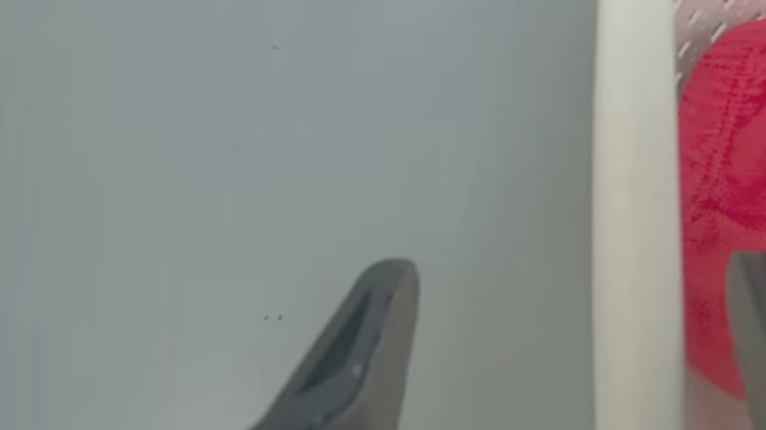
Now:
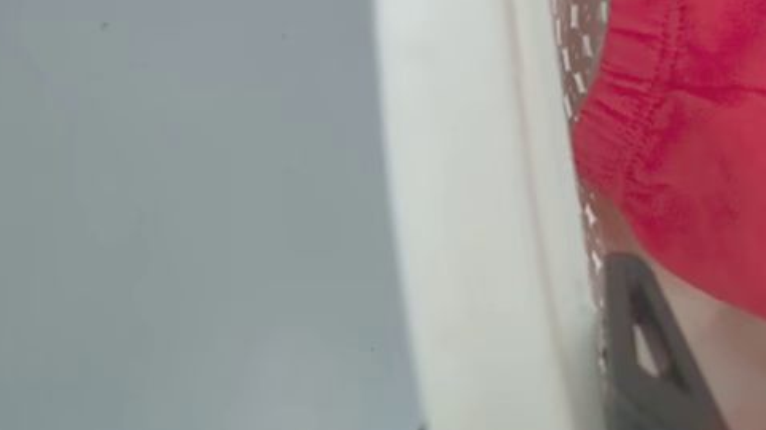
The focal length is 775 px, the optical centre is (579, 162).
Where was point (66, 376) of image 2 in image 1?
[153, 353]
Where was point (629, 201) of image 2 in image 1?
hidden
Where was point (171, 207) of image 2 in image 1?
[270, 226]
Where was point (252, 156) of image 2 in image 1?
[346, 196]
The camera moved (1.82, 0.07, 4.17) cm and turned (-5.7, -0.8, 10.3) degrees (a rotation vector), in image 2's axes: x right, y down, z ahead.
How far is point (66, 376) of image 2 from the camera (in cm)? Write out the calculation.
Match in image 1: (153, 353)
Lens distortion: too large to triangulate
Depth by eye ≈ 19.9 cm
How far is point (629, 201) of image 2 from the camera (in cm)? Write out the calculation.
Match in image 1: hidden, so can't triangulate
Depth by eye ≈ 16.0 cm
